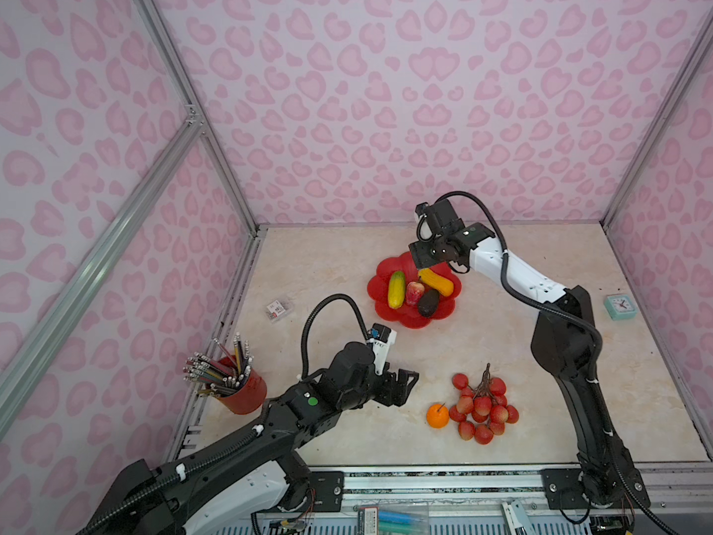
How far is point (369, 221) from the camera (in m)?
1.261
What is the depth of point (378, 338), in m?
0.715
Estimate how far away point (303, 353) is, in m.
0.621
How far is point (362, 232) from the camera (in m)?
1.225
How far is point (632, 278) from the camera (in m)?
1.147
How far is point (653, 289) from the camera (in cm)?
106.6
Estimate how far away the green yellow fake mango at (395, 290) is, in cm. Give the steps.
Edges: (395, 272), (395, 309)
Actual span ≈ 10.6 cm
Span in pixels = 309 - 272 = 37 px
Focal length ≈ 370 px
Distance from the camera = focal length * actual span / span in pixels = 370 * 10.6 / 37 = 106.0 cm
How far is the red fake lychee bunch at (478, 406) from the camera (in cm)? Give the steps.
Edges: (452, 418), (505, 394)
Actual span ≈ 13.2 cm
Span in pixels = sqrt((505 - 452)^2 + (418 - 394)^2) = 58 px
Distance from the camera = focal length * actual span / span in pixels = 370 * 13.2 / 58 = 84.2 cm
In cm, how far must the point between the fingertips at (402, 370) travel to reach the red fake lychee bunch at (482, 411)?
19.0
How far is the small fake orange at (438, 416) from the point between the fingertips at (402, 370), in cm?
12.6
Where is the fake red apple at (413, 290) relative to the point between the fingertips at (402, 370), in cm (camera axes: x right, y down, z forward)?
2.6, -15.5, 20.8
